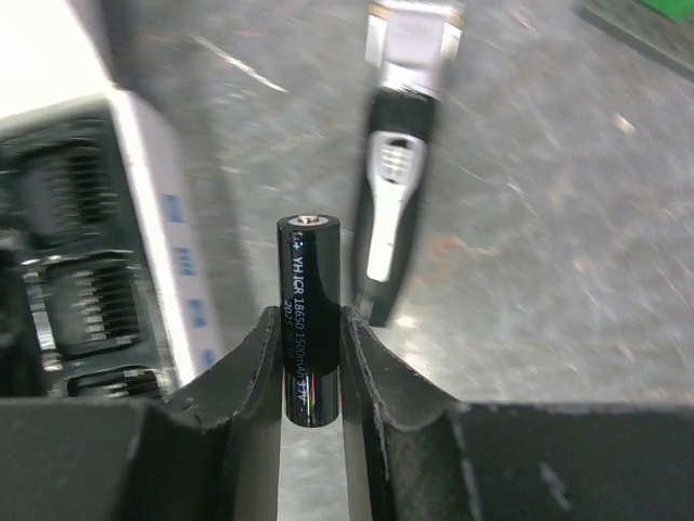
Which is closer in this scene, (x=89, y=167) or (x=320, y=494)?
(x=89, y=167)

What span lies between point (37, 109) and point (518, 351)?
0.29 metres

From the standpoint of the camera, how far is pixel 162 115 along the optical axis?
28.3 centimetres

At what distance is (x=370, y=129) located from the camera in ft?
0.81

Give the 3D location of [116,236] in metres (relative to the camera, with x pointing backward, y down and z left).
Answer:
(-0.231, -0.012, 0.117)

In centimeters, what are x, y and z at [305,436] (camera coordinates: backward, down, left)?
(-28.4, 10.8, 2.6)

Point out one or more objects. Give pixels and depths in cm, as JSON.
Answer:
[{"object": "black-and-silver hair clipper", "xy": [397, 180], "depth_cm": 24.0}, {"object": "black cylindrical battery", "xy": [309, 293], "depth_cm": 13.1}]

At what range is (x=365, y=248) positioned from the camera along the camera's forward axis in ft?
0.81

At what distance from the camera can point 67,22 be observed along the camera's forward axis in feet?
0.73

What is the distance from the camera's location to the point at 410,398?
77 millimetres

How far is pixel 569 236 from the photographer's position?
27.9cm

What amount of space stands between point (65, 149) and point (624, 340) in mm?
326

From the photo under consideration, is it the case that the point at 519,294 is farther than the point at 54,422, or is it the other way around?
the point at 519,294

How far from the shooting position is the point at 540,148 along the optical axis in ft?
0.92

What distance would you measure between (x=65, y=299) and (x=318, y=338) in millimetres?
171

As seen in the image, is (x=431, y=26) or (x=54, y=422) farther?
(x=431, y=26)

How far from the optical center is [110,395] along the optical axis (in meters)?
0.23

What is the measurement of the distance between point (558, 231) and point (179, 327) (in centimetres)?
21.8
